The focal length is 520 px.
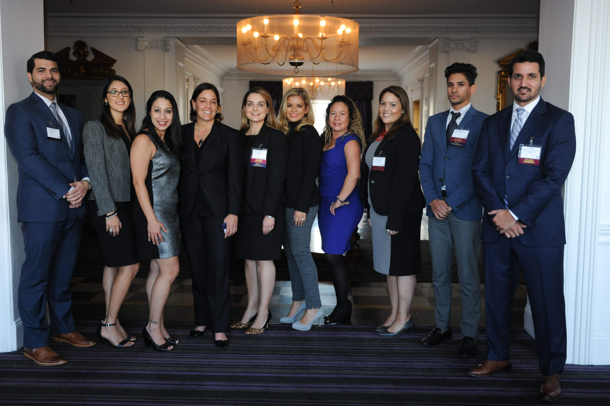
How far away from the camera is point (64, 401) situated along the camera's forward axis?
248 cm

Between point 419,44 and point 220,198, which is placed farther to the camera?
point 419,44

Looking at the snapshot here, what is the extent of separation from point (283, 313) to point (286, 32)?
3.60 m

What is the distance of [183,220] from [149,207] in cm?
27

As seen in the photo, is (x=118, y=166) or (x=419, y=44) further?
(x=419, y=44)

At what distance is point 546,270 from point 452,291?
78.4 inches

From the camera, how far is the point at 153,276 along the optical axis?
323 cm

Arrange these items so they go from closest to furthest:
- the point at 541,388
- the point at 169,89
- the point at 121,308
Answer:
1. the point at 541,388
2. the point at 121,308
3. the point at 169,89

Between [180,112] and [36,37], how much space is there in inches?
246

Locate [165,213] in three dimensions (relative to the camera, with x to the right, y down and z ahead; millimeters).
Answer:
(-821, 65, 3031)

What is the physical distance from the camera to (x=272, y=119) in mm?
3302

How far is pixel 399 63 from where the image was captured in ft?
43.5

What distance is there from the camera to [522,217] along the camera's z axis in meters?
2.55

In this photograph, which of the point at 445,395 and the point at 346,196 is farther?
the point at 346,196

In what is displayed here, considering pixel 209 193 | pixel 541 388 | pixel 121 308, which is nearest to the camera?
pixel 541 388

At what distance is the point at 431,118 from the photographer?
3286mm

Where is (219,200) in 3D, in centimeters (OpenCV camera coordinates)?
(-52, -1, 310)

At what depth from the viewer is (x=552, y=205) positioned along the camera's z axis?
260 cm

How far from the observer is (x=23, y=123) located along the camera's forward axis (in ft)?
9.39

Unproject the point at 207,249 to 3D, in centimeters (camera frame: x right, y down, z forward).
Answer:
(-60, 29, 317)

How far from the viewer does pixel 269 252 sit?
330cm

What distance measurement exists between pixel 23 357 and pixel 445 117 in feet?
9.61

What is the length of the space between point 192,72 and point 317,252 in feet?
21.4
